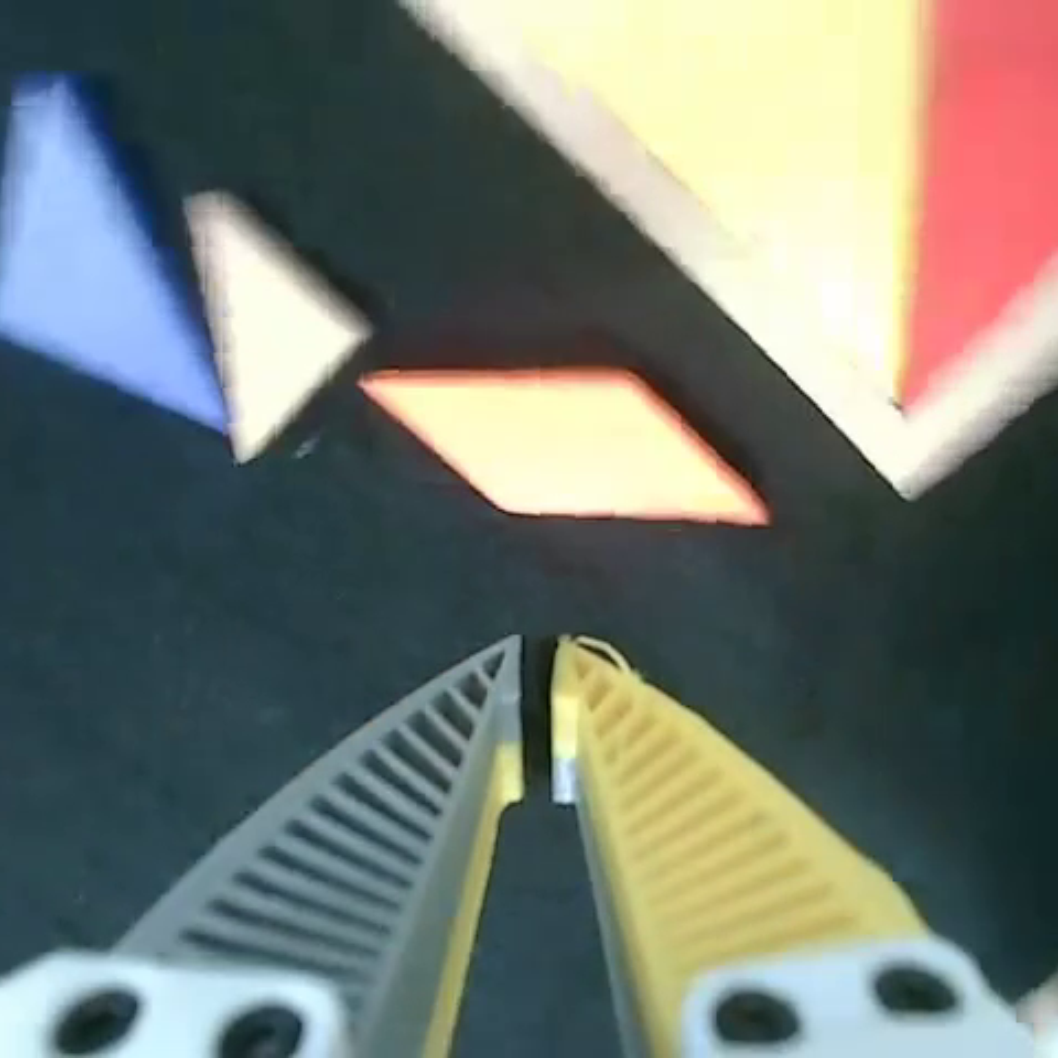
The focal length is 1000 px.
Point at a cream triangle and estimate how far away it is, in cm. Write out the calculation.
Pixel: (270, 320)
Edge pixels: (209, 330), (347, 301)
Size in the image = sqrt((347 - 209)**2 + (330 - 301)**2) = 141 px
Physical size ~ 2.6 cm
Depth = focal length * physical size / size in the image = 1000 * 2.6 / 141 = 18.4 cm
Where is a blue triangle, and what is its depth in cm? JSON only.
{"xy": [93, 254], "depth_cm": 17.8}
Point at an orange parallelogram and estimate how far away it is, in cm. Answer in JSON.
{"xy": [569, 439], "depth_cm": 18.9}
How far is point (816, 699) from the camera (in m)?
0.204
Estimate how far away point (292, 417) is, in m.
0.192
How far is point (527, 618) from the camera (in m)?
0.203
